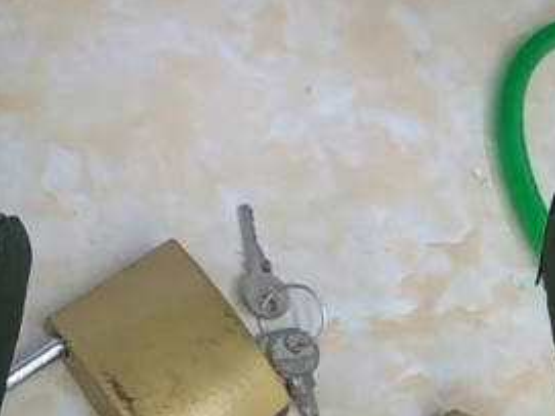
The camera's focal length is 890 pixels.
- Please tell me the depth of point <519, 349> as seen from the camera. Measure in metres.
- 0.349 m.
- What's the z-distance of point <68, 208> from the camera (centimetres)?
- 30.4 cm.
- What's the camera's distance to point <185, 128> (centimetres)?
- 33.3 cm.
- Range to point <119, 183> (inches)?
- 12.4 in.
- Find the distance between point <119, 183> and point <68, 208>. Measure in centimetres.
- 2.1 cm.
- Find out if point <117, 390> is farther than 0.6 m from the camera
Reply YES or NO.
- NO.
